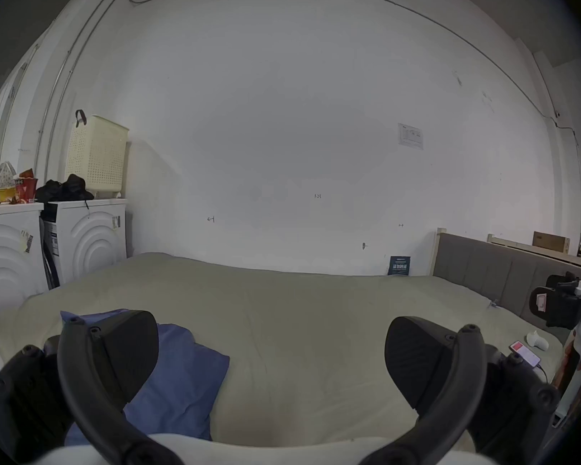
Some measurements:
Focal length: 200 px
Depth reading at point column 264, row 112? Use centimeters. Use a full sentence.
Judging by eye, point column 264, row 112 is 106.3 cm from the camera.
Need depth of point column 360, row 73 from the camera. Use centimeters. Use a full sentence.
Point column 360, row 73 lies at roughly 102.2 cm from the camera.
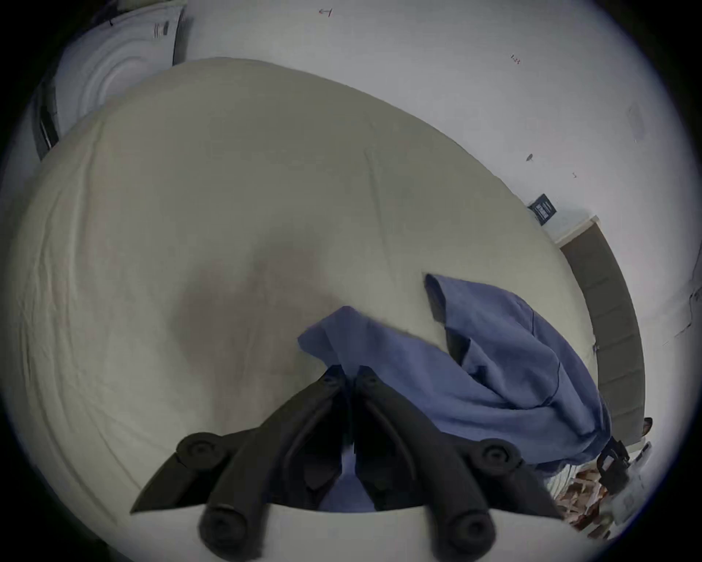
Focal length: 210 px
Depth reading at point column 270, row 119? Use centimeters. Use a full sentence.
Judging by eye, point column 270, row 119 is 22.7 cm from the camera.
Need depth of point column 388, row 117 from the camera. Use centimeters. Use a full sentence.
Point column 388, row 117 lies at roughly 42.4 cm from the camera.
